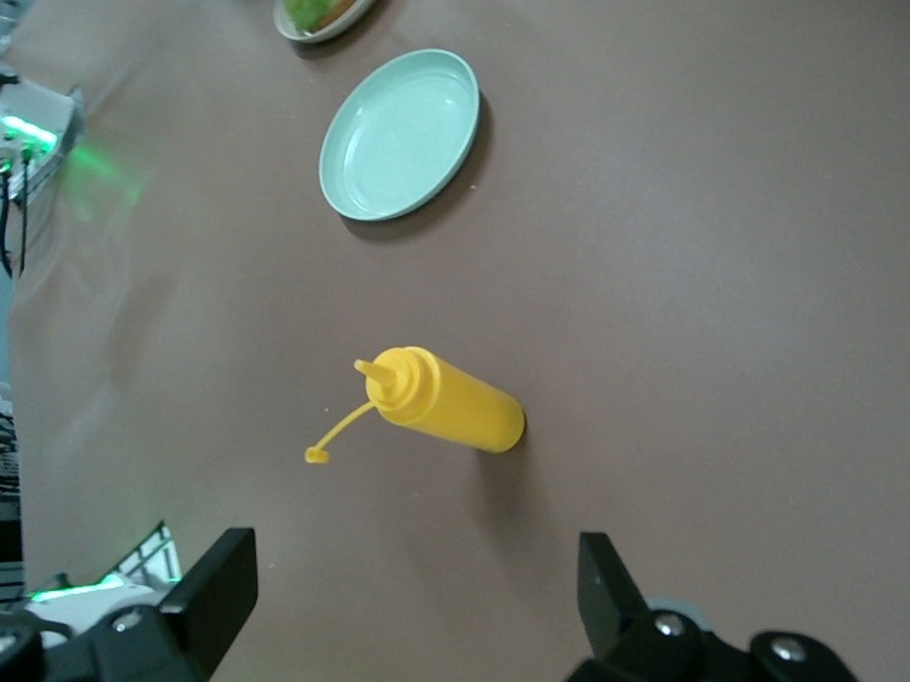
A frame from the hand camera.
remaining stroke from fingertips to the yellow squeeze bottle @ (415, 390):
5.7 in
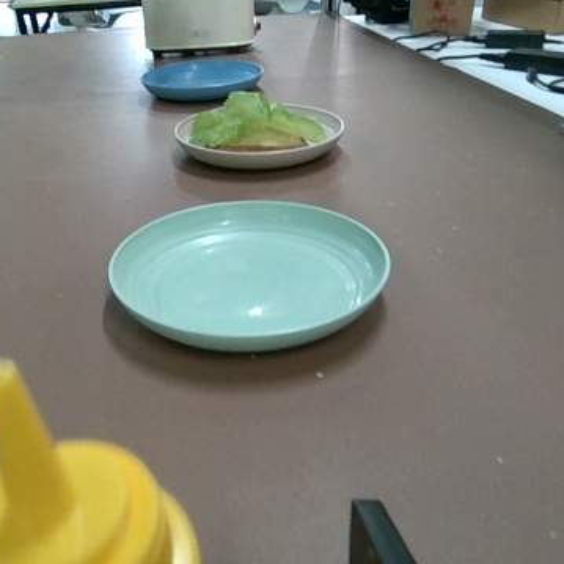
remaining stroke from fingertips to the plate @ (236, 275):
11.6 in
